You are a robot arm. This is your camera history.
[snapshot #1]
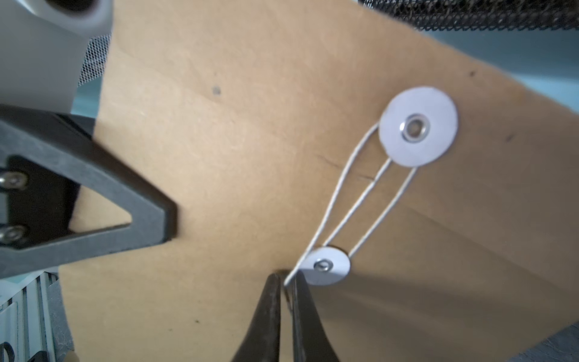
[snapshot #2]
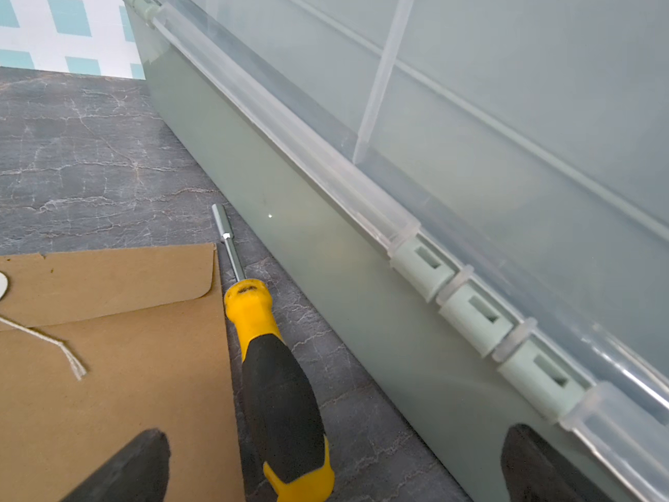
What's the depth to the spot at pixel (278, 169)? About 16.1 cm from the camera.
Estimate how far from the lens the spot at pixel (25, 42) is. The camera is 30.7 cm from the spot at pixel (25, 42).
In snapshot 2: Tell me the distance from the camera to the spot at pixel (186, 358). It's roughly 19.5 cm from the lens.
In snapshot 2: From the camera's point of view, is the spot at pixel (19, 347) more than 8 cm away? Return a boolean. true
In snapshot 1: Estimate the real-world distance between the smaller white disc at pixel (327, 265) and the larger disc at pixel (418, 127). Close to 6.0 cm.
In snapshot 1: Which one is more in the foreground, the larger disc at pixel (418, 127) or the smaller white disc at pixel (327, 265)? The larger disc.
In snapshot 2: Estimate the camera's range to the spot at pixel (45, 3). That's 33.5 cm.
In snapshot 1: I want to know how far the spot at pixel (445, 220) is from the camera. Roughly 7.5 cm.
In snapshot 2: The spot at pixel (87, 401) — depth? Approximately 17.2 cm.
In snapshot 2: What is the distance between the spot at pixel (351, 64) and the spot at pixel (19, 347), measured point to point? About 20.6 cm, straight-line.
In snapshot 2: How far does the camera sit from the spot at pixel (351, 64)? Looks like 11.7 cm.
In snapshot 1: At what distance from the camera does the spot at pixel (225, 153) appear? Estimated at 7.8 cm.
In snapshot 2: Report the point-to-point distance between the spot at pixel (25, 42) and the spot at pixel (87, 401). Roughly 31.3 cm in a straight line.
